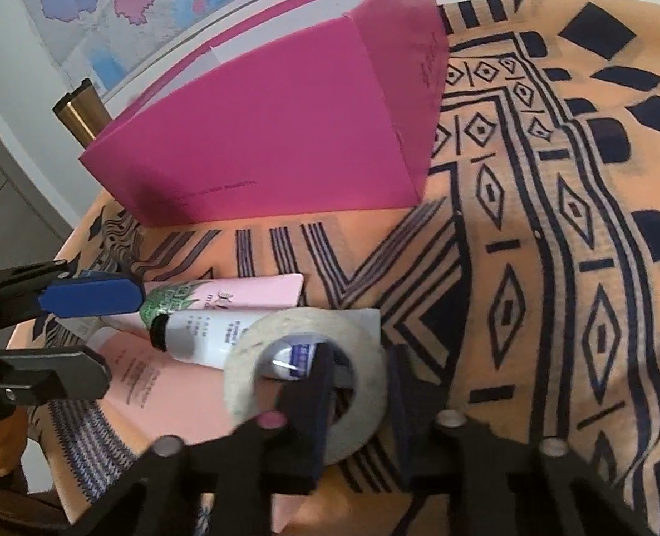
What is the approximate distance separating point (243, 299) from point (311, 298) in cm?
3.4

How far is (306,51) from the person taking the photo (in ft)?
0.388

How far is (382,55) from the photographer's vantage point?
125 mm

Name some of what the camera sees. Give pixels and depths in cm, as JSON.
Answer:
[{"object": "white tube", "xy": [206, 340], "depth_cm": 13.3}, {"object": "flat white tape roll", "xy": [369, 383], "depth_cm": 11.3}, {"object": "cloth", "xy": [567, 232], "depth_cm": 12.5}]

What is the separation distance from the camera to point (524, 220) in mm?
139

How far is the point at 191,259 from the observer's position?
23.8 centimetres

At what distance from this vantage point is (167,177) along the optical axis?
0.226 metres

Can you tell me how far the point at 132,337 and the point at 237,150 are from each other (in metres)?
0.122

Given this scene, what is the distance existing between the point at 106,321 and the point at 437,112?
268 millimetres

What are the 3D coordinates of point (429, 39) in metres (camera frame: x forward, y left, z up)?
(0.208, -0.071, 0.172)

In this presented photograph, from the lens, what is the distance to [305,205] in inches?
8.11

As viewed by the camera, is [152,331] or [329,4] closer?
[152,331]

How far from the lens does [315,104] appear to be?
14.0 centimetres

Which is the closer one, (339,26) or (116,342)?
(339,26)

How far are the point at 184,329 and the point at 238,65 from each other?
0.118 m

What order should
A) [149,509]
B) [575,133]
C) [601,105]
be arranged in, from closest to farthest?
[149,509], [575,133], [601,105]

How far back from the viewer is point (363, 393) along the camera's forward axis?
11.2 cm

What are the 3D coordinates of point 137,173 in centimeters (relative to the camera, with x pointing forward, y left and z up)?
(23.2, 15.3, 7.4)
